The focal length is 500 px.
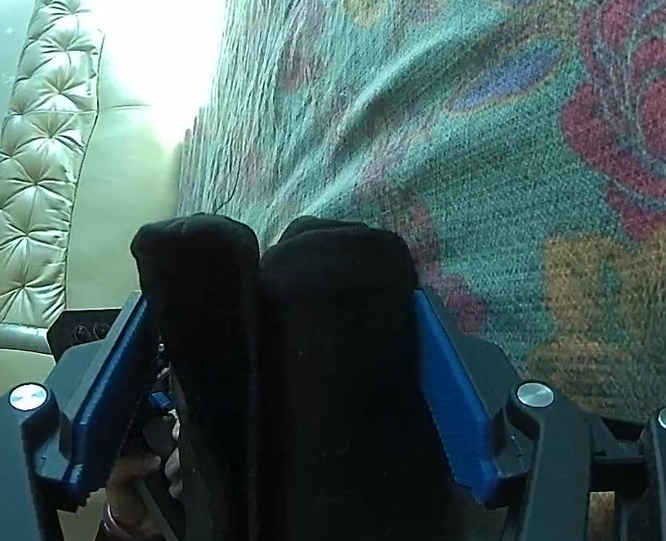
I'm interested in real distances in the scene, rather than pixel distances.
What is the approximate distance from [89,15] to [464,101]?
150.5 cm

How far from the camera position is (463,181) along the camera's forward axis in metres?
0.128

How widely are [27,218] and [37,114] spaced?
0.309 metres

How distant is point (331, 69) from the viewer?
0.223 m

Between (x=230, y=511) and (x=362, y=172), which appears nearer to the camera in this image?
(x=230, y=511)

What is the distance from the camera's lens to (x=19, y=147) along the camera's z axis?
1.175 m

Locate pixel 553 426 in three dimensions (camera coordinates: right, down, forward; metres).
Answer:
(0.036, 0.026, 0.074)

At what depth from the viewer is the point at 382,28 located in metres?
0.173

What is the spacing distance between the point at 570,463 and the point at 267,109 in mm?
324

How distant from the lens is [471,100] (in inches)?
4.92

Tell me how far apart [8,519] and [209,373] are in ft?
0.190

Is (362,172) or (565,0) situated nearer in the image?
(565,0)

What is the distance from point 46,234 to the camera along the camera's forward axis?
1.148 m

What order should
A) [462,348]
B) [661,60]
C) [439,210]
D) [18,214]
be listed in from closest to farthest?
[661,60], [462,348], [439,210], [18,214]

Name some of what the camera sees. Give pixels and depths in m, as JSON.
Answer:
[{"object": "bedspread", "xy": [651, 51], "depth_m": 0.071}, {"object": "pants", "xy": [308, 394], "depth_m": 0.108}, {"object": "cream tufted headboard", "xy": [38, 149], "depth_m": 1.177}]

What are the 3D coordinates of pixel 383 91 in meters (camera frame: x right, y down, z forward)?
(0.019, -0.062, 0.169)

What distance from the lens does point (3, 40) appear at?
52.09 inches

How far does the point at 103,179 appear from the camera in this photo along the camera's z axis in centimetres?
118.4
